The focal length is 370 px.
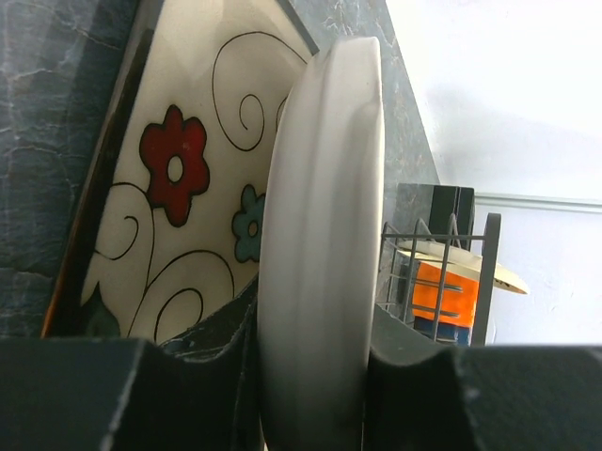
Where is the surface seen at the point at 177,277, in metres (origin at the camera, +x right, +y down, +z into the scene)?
(-0.046, 0.018, 0.131)

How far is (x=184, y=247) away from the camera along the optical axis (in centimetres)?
13.3

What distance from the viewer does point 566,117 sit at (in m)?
0.555

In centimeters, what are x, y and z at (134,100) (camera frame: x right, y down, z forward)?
(-4.7, -3.4, 9.9)

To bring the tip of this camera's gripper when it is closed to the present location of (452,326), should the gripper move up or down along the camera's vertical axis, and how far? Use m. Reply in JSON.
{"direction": "down", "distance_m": 0.132}

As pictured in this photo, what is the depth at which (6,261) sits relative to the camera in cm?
9.2

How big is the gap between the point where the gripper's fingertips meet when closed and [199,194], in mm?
50

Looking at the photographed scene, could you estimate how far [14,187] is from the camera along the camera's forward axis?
0.301ft

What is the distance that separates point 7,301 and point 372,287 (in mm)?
92

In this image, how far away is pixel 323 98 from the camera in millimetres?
79

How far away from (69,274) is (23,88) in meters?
0.048

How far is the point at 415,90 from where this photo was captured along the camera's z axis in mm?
508

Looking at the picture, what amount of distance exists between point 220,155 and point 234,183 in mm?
15

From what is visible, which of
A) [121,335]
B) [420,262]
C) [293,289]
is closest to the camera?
[293,289]

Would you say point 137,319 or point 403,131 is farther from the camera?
point 403,131

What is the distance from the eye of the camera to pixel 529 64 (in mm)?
445

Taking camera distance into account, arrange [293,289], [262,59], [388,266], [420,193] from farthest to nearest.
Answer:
[420,193] > [388,266] > [262,59] > [293,289]

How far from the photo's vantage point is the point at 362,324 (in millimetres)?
76

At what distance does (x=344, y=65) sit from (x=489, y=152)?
0.756 metres

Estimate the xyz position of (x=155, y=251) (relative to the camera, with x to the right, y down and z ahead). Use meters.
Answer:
(-0.049, 0.008, 0.119)

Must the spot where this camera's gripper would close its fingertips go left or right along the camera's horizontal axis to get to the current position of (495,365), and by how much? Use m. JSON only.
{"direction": "right", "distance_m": 0.018}

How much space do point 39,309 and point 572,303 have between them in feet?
3.651

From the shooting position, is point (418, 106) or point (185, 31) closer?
point (185, 31)

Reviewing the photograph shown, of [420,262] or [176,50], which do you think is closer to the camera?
[176,50]

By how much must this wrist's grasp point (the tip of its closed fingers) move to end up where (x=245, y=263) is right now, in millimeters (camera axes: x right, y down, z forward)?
(-27, -2, 21)

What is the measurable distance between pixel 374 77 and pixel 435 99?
0.536 meters

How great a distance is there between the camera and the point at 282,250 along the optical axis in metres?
0.077
